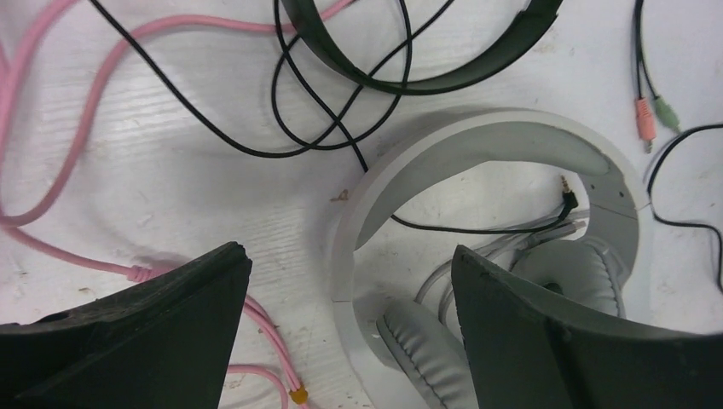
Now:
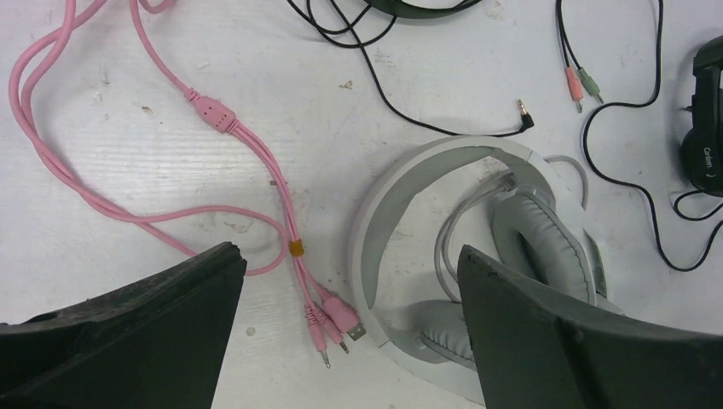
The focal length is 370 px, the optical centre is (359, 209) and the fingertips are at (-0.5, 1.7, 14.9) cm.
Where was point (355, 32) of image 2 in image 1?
[344, 127]
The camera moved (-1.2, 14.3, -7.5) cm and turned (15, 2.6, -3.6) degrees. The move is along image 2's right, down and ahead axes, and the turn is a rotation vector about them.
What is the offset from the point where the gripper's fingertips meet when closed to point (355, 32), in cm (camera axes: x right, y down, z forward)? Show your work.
In image 1: (344, 127)
Lens distortion: small
With the camera's turn undone = (344, 127) rotated by (-15, -2.6, 3.6) degrees = (330, 224)
Disparity in y = 224 − 32 = 192 px
Pixels from centre = 224 − 209 = 15 px
Depth = (focal length × move down − pixels from centre × move ahead) ÷ disparity = (370 × 14.3 − 15 × (-7.5)) ÷ 192 = (5291 − (-112.5)) ÷ 192 = 5403.5 ÷ 192 = 28.1 cm
Right of the camera = (x − centre x) × depth ÷ focal length = (355 − 359) × 28.1 ÷ 370 = -0.3 cm
Down from the camera = (y − centre y) × depth ÷ focal length = (32 − 209) × 28.1 ÷ 370 = -13.4 cm
Offset = (right, down, depth) − fingertips = (-0.3, -13.4, 28.1) − (-0.5, 1.7, 14.9) = (0.2, -15.1, 13.2) cm
If I closed now, would that point be between the fingertips? no
